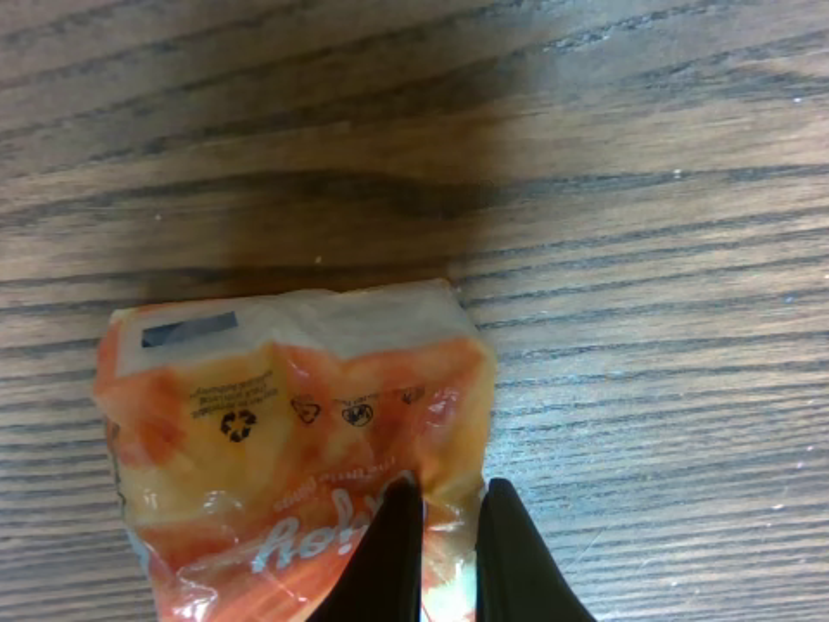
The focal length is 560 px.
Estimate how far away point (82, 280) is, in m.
0.092
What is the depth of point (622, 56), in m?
0.080
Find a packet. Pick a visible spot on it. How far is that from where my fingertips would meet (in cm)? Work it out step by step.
Where the fingertips would meet: at (434, 510), depth ≈ 9.5 cm
Packet: at (294, 398), depth ≈ 8.3 cm
Forward = object depth - fingertip depth = 8.3 - 9.5 = -1.2 cm
Right of the fingertips ≈ -2.1 cm
Down from the fingertips ≈ -2.1 cm
Straight-line distance = sqrt(forward^2 + right^2 + down^2) = sqrt((-1.2)^2 + (-2.1)^2 + (-2.1)^2) = 3.2 cm
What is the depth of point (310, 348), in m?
0.083
